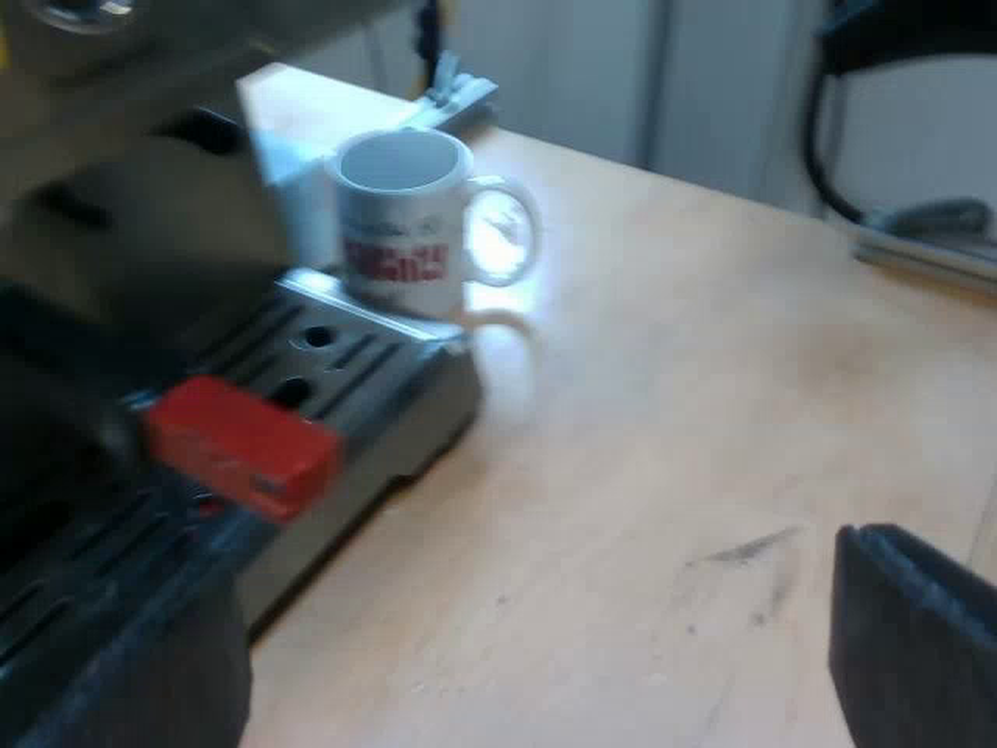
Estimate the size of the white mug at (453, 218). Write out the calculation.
Physical size ≈ 11.7 cm
Endpoints: (342, 232), (535, 208)
Size in the image = √((535 - 342)² + (232 - 208)²) = 194 px
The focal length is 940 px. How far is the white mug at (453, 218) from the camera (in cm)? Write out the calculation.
Distance from the camera = focal length × physical size / size in the image = 940 × 11.7 / 194 = 56.7 cm
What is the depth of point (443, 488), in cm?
48.0
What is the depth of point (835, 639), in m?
0.118
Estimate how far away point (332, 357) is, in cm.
47.2
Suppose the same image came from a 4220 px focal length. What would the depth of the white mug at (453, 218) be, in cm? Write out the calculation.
Distance from the camera = focal length × physical size / size in the image = 4220 × 11.7 / 194 = 254.5 cm
